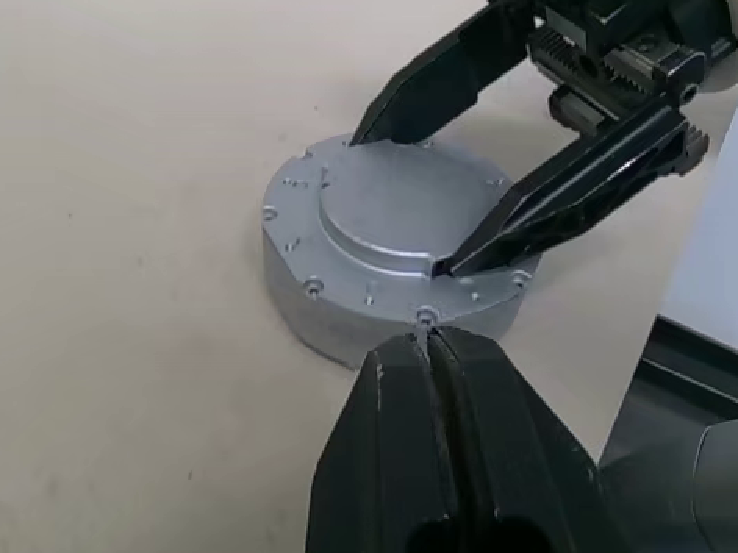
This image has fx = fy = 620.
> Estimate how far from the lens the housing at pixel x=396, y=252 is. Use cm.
16.9 cm
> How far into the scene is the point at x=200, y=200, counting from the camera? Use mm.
227 mm
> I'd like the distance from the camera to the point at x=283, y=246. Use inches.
6.9 in
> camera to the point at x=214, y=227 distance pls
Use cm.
21.9 cm
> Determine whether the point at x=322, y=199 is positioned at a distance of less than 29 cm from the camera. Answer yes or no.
yes
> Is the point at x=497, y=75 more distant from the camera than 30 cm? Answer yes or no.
no
